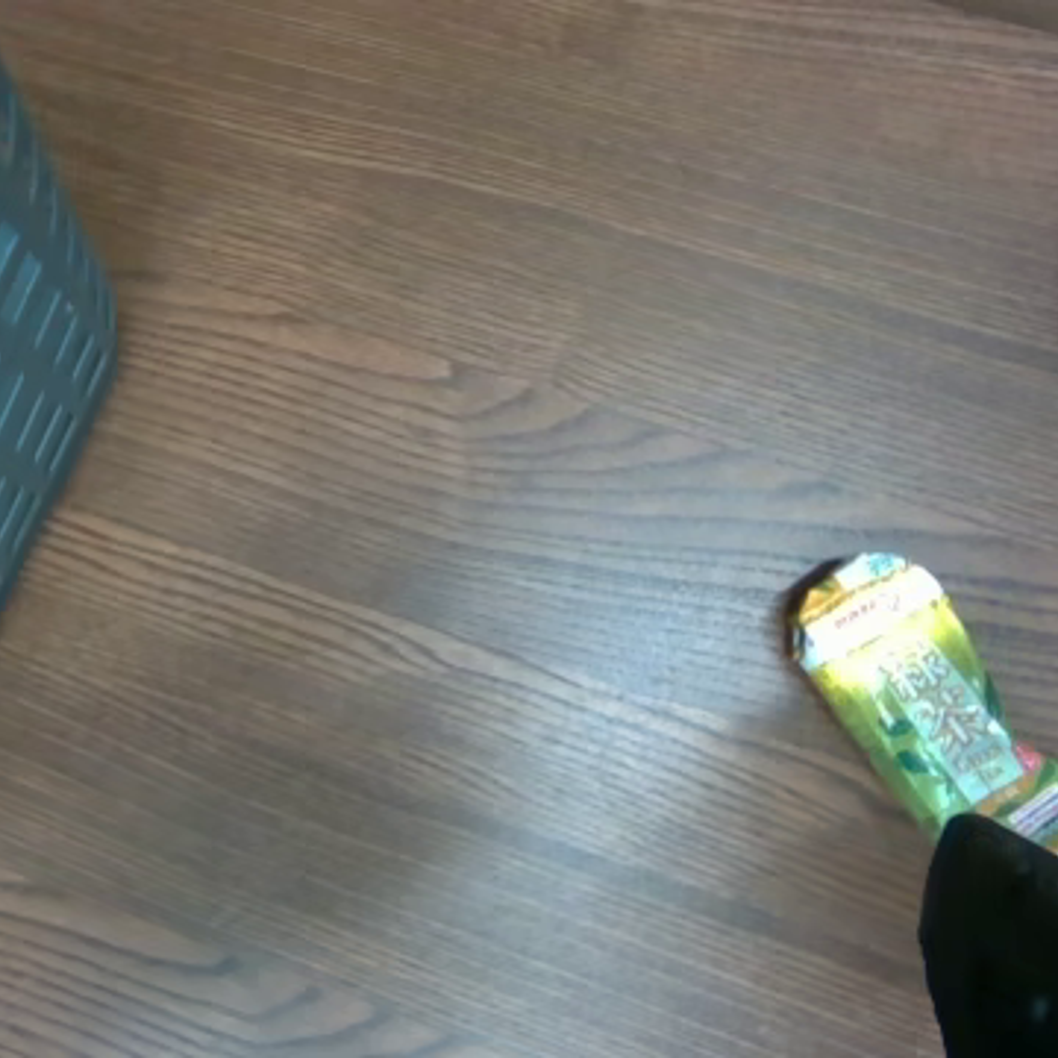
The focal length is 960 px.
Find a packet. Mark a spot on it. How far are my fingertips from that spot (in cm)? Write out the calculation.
Where the fingertips would meet: pixel (394, 869), depth ≈ 9.5 cm
Packet: pixel (886, 656), depth ≈ 38.9 cm
Forward = object depth - fingertip depth = 38.9 - 9.5 = 29.4 cm
Right of the fingertips ≈ 19.8 cm
Down from the fingertips ≈ 1.7 cm
Straight-line distance = √(forward² + right² + down²) = √(29.4² + 19.8² + 1.7²) = 35.5 cm
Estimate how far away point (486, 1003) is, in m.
0.41
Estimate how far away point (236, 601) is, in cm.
44.1
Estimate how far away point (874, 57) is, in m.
0.47
